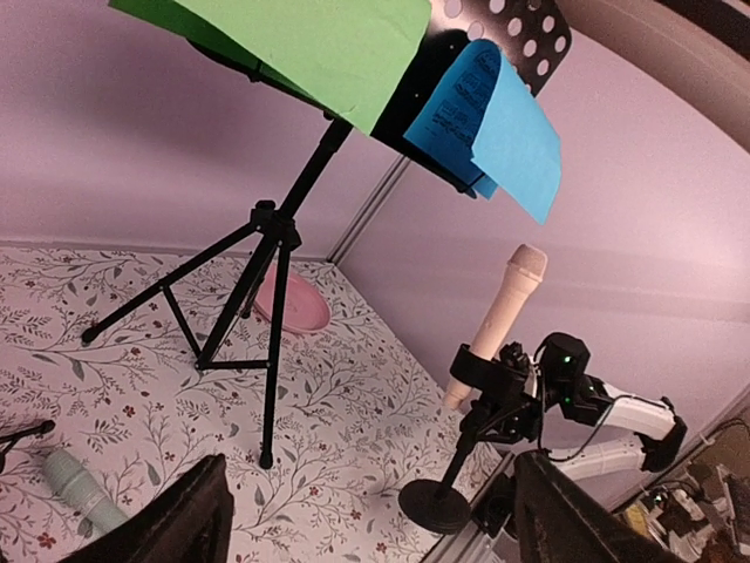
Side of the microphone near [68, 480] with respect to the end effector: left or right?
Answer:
Left.
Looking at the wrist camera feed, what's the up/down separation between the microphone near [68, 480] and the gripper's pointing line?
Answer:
It's 21cm down.
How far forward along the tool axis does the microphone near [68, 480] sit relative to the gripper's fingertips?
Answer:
Roughly 10cm.
